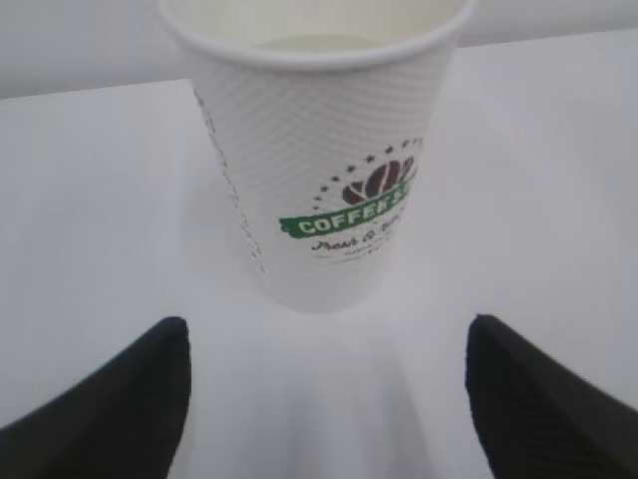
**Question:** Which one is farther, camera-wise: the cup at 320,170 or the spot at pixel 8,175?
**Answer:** spot at pixel 8,175

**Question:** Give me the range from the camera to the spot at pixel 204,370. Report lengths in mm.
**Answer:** 180

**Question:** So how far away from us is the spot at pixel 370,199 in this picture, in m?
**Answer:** 0.149

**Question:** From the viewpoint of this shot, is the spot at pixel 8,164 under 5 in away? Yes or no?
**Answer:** No

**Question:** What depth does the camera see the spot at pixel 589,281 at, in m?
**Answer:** 0.205

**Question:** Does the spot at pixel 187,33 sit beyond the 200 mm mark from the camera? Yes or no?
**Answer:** No

